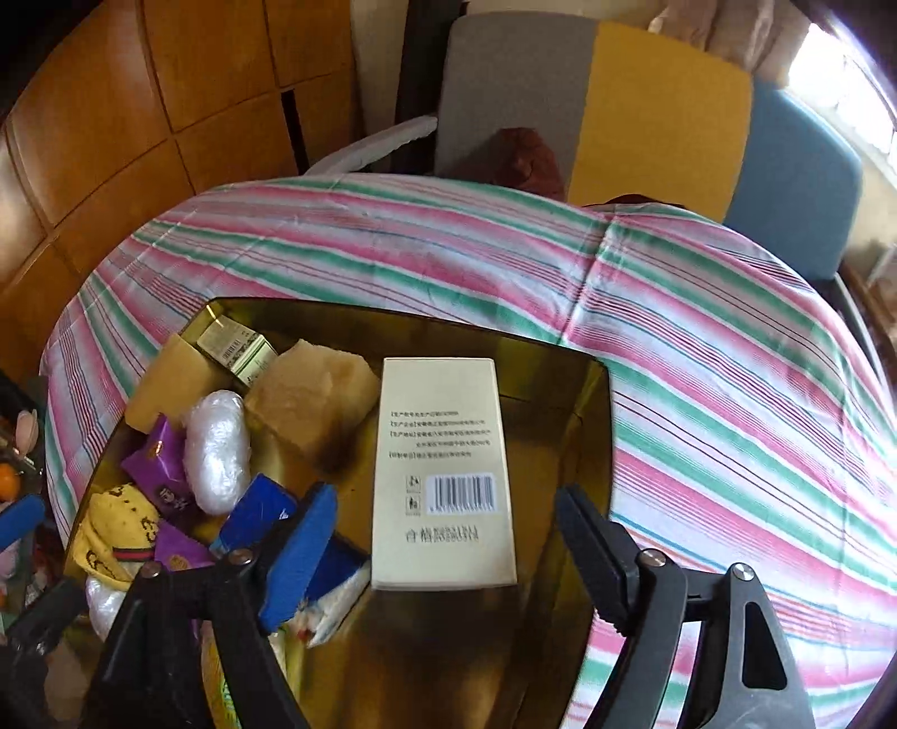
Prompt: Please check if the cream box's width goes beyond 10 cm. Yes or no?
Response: No

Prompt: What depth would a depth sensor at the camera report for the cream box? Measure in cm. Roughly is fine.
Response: 12 cm

